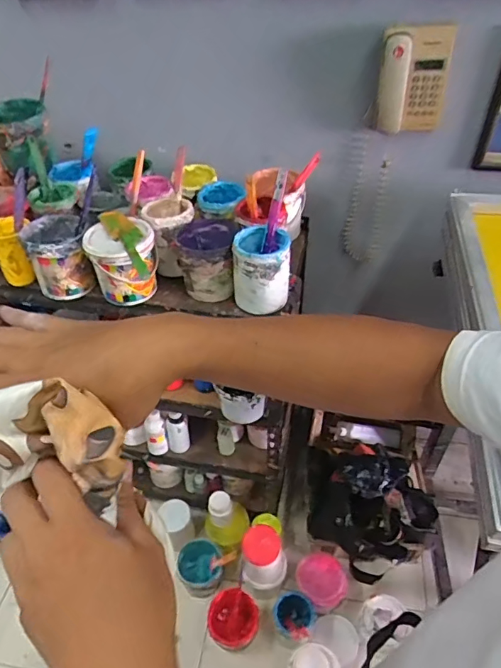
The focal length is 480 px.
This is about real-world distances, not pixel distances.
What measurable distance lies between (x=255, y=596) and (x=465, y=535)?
1.990 feet

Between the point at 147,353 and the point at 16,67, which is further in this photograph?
the point at 16,67

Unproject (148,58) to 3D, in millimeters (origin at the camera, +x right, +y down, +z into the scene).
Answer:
(-241, -652, 1125)

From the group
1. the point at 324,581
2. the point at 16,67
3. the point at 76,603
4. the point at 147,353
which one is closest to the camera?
the point at 76,603

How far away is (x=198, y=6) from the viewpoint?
0.946 m

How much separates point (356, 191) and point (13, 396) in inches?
37.42

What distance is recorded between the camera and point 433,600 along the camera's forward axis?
4.076ft

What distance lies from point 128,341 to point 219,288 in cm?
61.0

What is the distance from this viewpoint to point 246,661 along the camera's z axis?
120.5cm

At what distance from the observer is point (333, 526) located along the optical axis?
1208 millimetres

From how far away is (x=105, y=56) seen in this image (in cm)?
112.3

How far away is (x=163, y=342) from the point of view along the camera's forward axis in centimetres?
30.3

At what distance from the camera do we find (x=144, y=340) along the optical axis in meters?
0.304

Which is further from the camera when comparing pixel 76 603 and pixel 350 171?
pixel 350 171

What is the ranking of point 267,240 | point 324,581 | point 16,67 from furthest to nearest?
point 324,581 > point 16,67 > point 267,240

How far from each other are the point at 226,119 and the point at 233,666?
1375mm

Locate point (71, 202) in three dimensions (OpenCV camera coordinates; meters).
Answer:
(-0.366, -0.269, 0.973)

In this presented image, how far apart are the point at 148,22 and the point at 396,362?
1.019 metres

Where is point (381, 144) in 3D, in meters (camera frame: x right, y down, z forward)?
(0.262, -0.380, 0.953)

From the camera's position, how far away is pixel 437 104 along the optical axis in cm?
85.6

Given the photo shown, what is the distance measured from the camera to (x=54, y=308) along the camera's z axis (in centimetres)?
99.6

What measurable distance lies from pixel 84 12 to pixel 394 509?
4.422ft

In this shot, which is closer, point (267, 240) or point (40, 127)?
point (267, 240)
